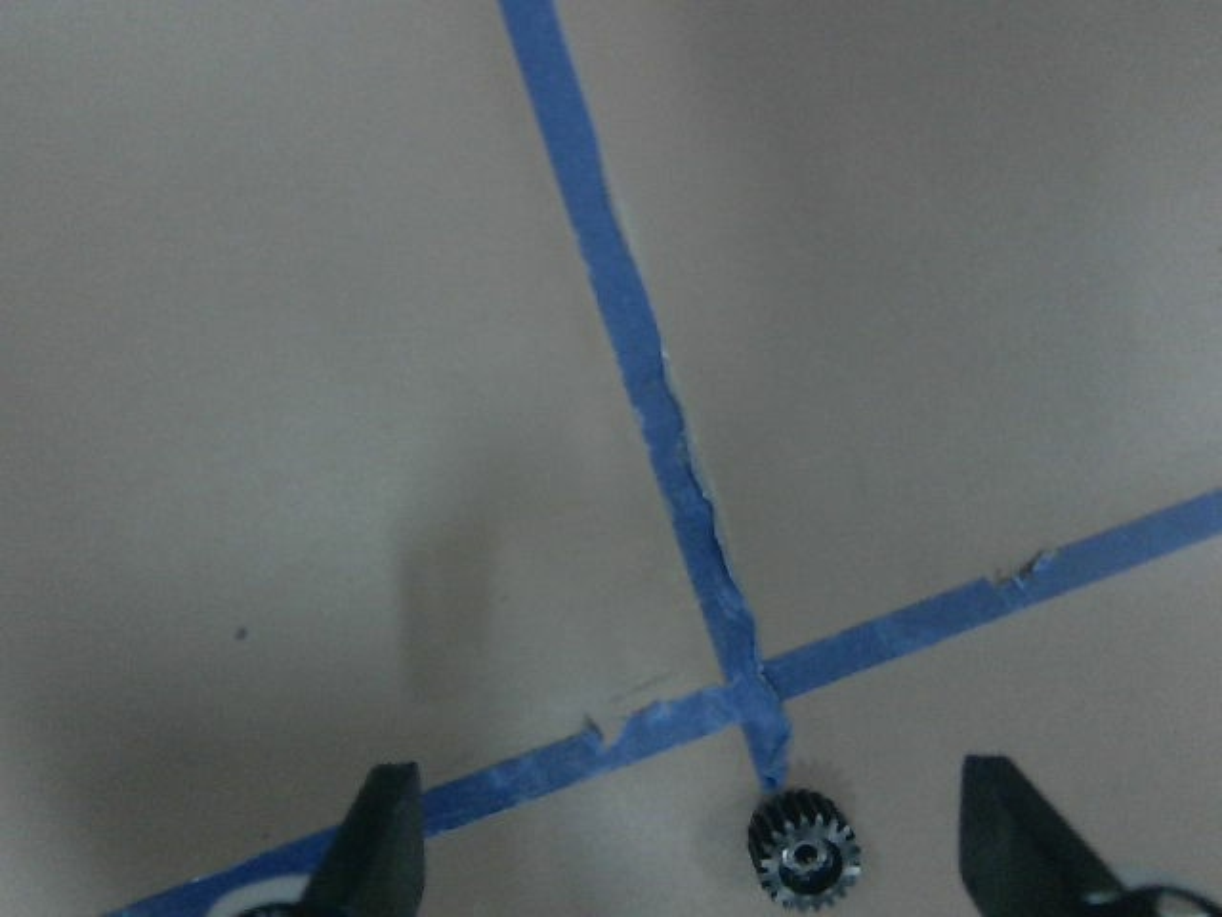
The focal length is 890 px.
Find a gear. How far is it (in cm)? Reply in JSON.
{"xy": [804, 849], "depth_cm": 18.4}
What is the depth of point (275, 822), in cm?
18.2
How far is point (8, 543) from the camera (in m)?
0.172
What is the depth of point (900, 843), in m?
0.194
